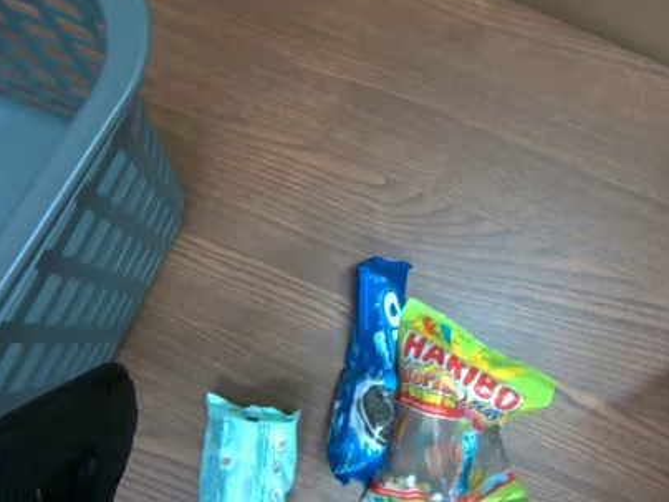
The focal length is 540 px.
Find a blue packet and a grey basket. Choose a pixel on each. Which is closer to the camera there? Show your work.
Blue packet: pixel (363, 413), depth ≈ 44.1 cm
Grey basket: pixel (32, 204), depth ≈ 22.1 cm
Comparison: 22.1 < 44.1
Answer: grey basket
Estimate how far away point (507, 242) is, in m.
0.53
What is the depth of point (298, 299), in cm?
48.9
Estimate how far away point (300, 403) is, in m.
0.47
